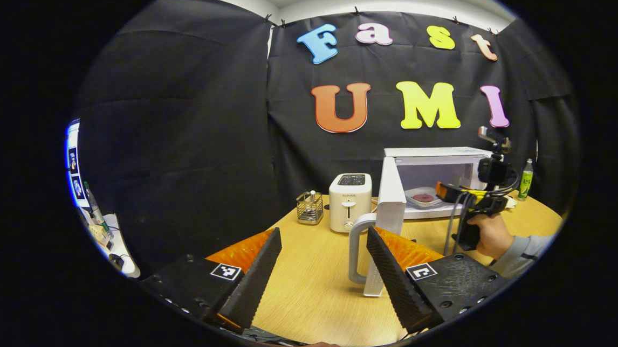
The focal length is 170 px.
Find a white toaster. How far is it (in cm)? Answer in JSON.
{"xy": [351, 185], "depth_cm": 49.0}
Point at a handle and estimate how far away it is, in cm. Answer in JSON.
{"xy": [354, 252], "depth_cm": 20.5}
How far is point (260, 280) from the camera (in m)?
0.074
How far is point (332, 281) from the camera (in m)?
0.266
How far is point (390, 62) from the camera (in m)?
0.807
